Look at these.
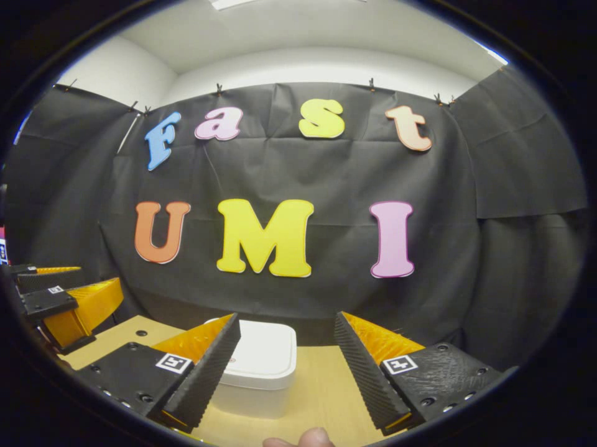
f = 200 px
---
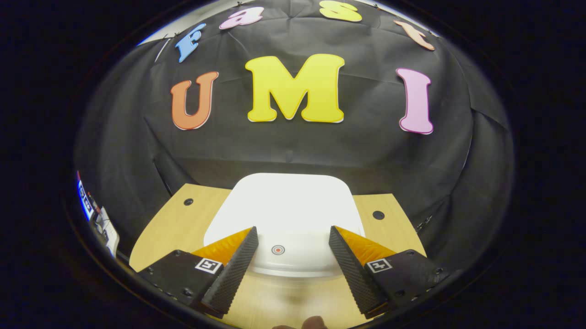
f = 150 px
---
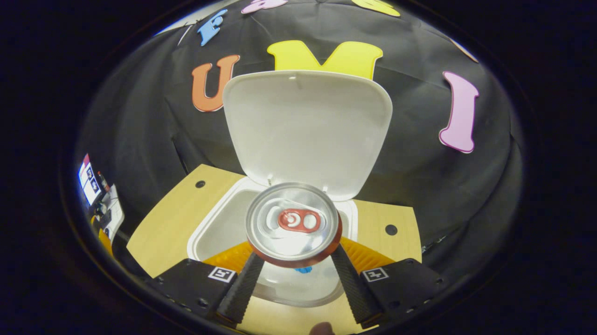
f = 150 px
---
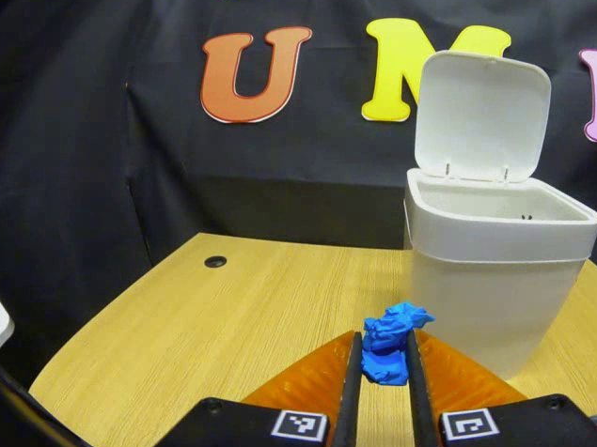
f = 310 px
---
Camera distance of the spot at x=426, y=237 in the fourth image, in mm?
The spot at x=426, y=237 in the fourth image is at a depth of 224 mm.
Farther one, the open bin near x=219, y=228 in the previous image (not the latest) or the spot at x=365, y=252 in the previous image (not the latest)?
Checking the open bin near x=219, y=228 in the previous image (not the latest) against the spot at x=365, y=252 in the previous image (not the latest), the farther from the camera turns out to be the open bin near x=219, y=228 in the previous image (not the latest).
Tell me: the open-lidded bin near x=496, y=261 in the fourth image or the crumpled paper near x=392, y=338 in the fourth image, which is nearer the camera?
Looking at the open-lidded bin near x=496, y=261 in the fourth image and the crumpled paper near x=392, y=338 in the fourth image, the camera sits closer to the crumpled paper.
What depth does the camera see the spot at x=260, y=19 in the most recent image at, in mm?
The spot at x=260, y=19 in the most recent image appears at a camera distance of 599 mm.
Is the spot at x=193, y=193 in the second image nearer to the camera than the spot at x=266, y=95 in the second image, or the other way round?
Of the two, the spot at x=266, y=95 in the second image and the spot at x=193, y=193 in the second image, the one nearest the camera is the spot at x=266, y=95 in the second image.
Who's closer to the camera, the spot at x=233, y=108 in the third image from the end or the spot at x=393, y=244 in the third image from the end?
Comparing the spot at x=233, y=108 in the third image from the end with the spot at x=393, y=244 in the third image from the end, the nearer to the camera is the spot at x=393, y=244 in the third image from the end.
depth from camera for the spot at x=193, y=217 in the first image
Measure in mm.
The spot at x=193, y=217 in the first image lies at roughly 710 mm from the camera.
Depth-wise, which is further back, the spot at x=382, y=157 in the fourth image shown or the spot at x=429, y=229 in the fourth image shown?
Of the spot at x=382, y=157 in the fourth image shown and the spot at x=429, y=229 in the fourth image shown, the more distant from the viewpoint is the spot at x=382, y=157 in the fourth image shown.
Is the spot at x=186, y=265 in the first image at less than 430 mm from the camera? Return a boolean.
False
